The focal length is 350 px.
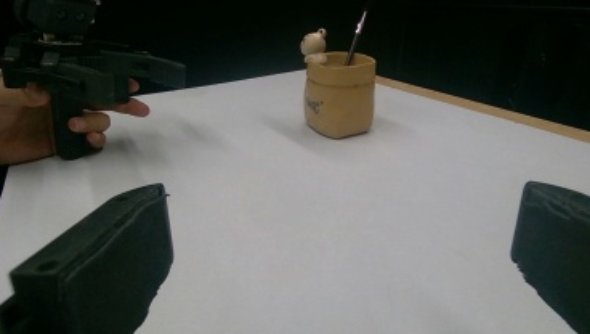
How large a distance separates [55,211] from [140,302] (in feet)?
0.80

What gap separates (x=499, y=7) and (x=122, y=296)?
1.36 meters

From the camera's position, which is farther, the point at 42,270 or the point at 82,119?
the point at 82,119

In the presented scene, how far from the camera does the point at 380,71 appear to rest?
60.60 inches

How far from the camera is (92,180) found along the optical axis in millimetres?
309

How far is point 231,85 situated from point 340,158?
0.32 meters

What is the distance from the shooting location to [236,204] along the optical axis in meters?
0.27

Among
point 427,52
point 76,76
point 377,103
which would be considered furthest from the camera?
point 427,52

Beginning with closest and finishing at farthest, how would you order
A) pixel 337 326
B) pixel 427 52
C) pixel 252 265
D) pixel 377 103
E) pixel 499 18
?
pixel 337 326, pixel 252 265, pixel 377 103, pixel 499 18, pixel 427 52

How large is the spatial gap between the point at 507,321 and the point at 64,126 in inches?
15.04

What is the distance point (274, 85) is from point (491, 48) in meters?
1.20

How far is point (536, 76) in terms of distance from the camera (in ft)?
4.47

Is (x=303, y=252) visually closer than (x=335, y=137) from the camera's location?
Yes

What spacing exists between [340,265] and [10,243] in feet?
0.71

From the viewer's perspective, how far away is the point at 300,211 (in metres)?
0.26

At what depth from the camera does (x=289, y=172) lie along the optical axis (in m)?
0.31

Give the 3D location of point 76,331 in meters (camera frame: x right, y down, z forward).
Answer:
(-0.035, 0.027, 0.057)

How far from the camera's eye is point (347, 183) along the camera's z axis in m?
0.29

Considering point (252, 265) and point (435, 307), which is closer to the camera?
point (435, 307)

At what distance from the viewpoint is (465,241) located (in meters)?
0.22

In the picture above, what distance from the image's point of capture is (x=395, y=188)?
0.28 metres

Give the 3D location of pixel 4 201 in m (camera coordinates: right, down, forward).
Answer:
(-0.230, 0.027, 0.283)

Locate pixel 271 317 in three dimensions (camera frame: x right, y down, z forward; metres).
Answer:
(-0.012, 0.076, 0.175)
